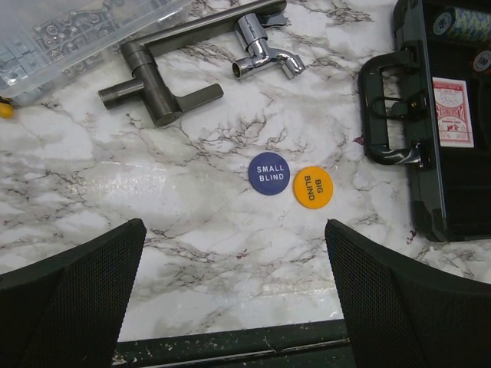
- Tell me the distance from the camera to the case handle at pixel x=377, y=149. Round it. Reply in plain English.
- The camera is 35cm from the case handle at pixel x=377, y=149.
- Do you know how far the fingertips are from the red-backed card deck at pixel x=450, y=91? Round it. Reply in plain English.
- approx 38cm
- How far from the tips of my gripper is the blue disc at pixel x=268, y=168? Round it. Reply in plain English.
- Roughly 19cm.
- Lateral offset, tool tip to the case handle at pixel x=377, y=149? Round it. Reply in plain English.
- 16cm to the right, more or less.
